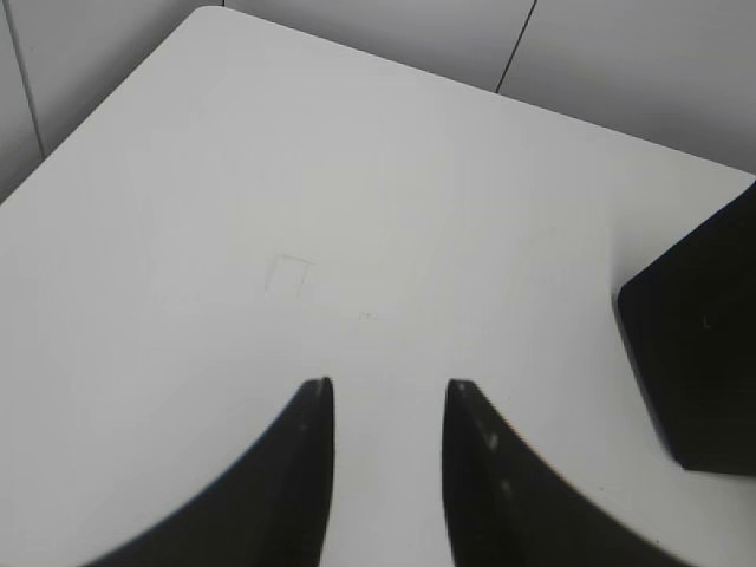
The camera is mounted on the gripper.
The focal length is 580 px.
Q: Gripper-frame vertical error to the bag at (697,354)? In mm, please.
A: 124 down
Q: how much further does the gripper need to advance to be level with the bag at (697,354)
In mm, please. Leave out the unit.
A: 254
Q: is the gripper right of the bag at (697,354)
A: No
